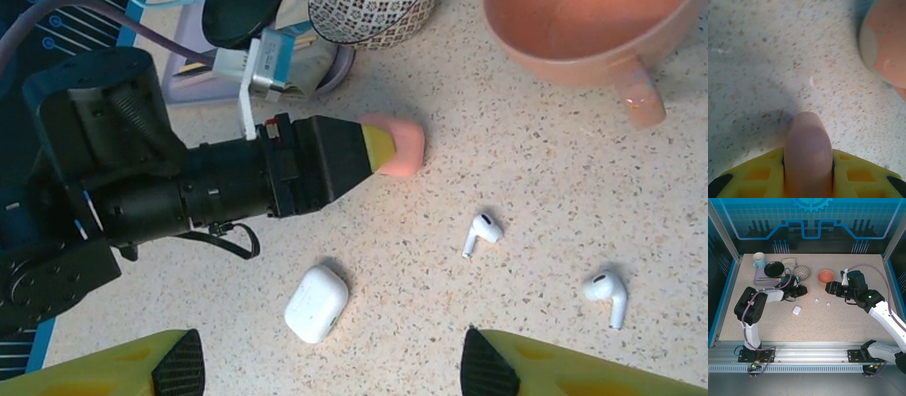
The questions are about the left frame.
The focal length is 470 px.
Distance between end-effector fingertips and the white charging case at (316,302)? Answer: 11.5 inches
